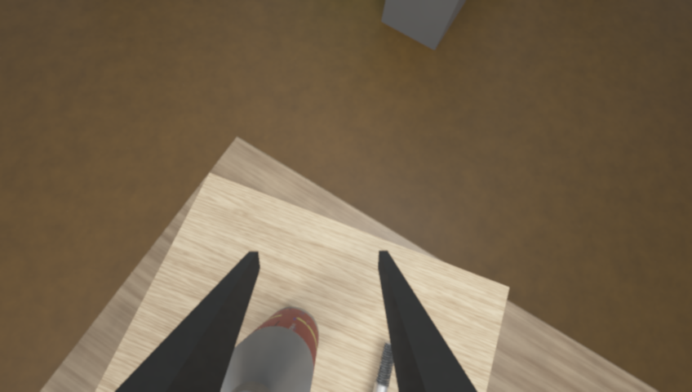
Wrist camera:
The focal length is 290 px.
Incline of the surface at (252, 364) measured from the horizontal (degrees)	62
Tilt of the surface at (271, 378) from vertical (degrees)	28
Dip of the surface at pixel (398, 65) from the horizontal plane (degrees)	0
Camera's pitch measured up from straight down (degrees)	14
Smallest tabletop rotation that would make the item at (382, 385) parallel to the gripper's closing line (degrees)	74
